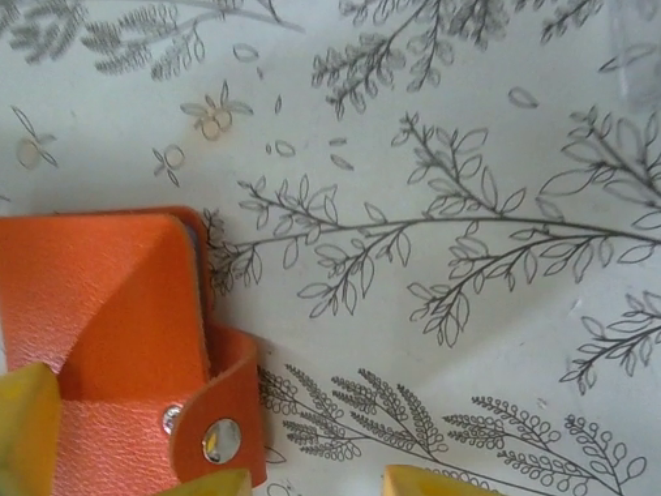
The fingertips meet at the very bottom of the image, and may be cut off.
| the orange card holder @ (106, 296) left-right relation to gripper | Left |
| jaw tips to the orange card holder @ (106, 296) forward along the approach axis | 0.04 metres |
